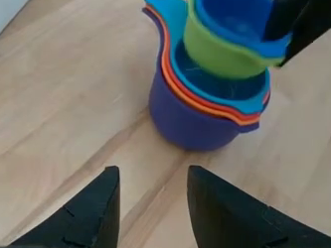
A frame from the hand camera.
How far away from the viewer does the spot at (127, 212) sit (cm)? I'd estimate 21.8 cm.
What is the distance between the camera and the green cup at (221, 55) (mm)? Close to 197 mm.
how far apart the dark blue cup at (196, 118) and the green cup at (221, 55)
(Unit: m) They're about 0.045 m apart.
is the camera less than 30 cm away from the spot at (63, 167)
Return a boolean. True
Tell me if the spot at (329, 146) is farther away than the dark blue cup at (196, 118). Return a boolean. True
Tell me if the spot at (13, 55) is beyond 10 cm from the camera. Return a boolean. True
